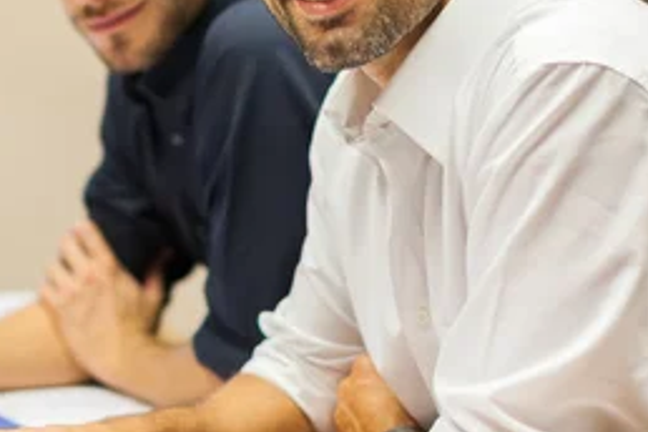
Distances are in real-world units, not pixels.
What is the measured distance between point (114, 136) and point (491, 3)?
32.8 inches

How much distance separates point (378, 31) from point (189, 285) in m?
1.93

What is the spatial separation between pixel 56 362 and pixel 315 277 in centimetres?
48

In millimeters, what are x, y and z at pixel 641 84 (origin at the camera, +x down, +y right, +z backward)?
(-78, 186, -999)

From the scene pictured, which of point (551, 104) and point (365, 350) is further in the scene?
point (365, 350)

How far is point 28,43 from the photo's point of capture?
292cm

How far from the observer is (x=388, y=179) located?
3.96 feet

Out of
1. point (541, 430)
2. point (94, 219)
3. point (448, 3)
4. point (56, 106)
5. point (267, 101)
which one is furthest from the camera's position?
point (56, 106)

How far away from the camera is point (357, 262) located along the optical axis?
4.21 ft

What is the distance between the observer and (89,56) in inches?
117

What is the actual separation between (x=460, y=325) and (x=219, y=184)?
1.95 feet

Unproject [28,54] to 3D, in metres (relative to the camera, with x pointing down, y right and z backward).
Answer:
(-0.29, -0.52, -2.92)

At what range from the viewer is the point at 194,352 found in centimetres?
161

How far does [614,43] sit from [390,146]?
0.75 feet

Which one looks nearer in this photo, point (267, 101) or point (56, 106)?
point (267, 101)

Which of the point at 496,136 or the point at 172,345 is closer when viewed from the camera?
the point at 496,136

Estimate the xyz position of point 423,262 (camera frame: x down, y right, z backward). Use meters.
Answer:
(0.03, 0.07, -1.20)

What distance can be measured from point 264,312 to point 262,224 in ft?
0.32

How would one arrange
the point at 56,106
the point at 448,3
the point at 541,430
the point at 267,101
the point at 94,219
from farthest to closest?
the point at 56,106 > the point at 94,219 > the point at 267,101 > the point at 448,3 > the point at 541,430

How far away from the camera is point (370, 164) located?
1260 mm

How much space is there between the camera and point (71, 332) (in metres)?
1.74

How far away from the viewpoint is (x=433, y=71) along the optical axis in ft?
3.85

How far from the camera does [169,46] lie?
1.82 metres
